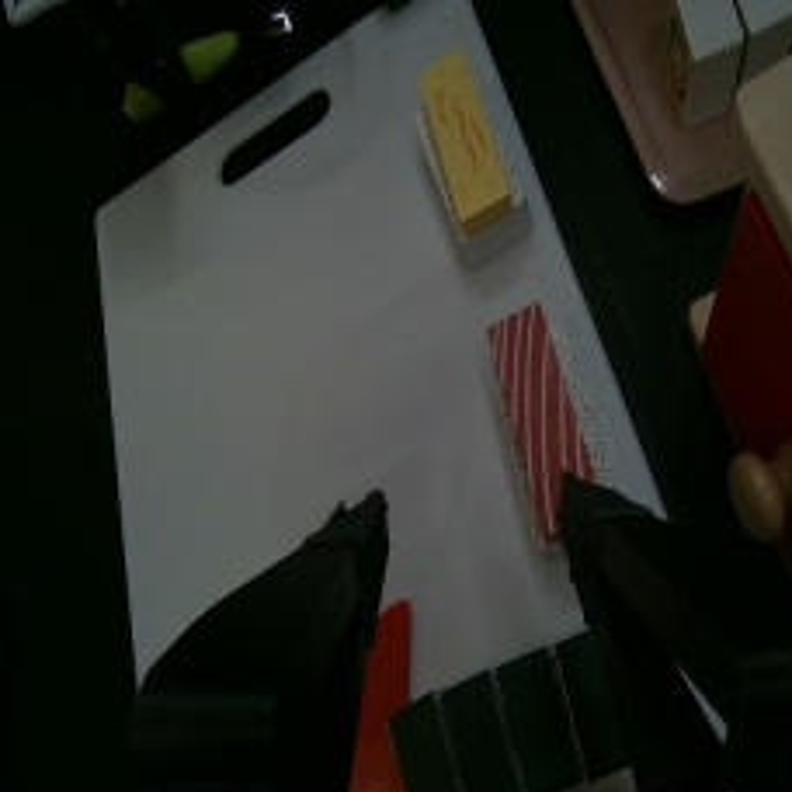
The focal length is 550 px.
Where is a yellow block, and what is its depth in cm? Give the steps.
Pixel: (463, 140)
Edge pixels: (441, 60), (488, 220)
Size in the image = √((488 - 441)² + (220 - 60)²) = 167 px
Physical size ≈ 7.5 cm
Distance from the camera = focal length · physical size / size in the image = 550 · 7.5 / 167 = 24.7 cm
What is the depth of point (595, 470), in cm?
21.1
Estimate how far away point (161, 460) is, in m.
0.31
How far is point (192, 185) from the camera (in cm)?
35.2
